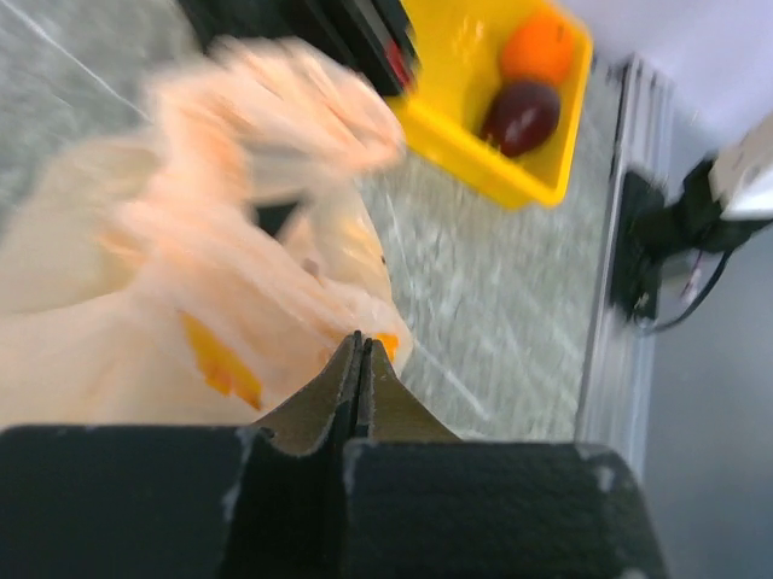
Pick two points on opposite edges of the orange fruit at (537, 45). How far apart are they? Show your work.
True span ≈ 7.0 cm
Opposite edges: (507, 42), (572, 50)
Apparent span = √((572 − 507)² + (50 − 42)²) = 65 px
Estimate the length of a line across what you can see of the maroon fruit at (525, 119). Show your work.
True span ≈ 6.7 cm
Opposite edges: (492, 103), (552, 133)
Apparent span = √((552 − 492)² + (133 − 103)²) = 67 px
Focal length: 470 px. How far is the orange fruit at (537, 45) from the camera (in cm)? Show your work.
Depth = focal length × true span ÷ apparent span = 470 × 7.0 ÷ 65 = 50.6 cm
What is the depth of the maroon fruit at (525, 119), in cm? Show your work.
Depth = focal length × true span ÷ apparent span = 470 × 6.7 ÷ 67 = 47.0 cm
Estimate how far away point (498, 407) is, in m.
0.44
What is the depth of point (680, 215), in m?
0.50
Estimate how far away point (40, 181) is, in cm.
31.8
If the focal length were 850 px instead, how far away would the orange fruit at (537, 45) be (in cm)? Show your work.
Depth = focal length × true span ÷ apparent span = 850 × 7.0 ÷ 65 = 91.5 cm
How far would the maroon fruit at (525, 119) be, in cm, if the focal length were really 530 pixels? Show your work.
Depth = focal length × true span ÷ apparent span = 530 × 6.7 ÷ 67 = 53.0 cm
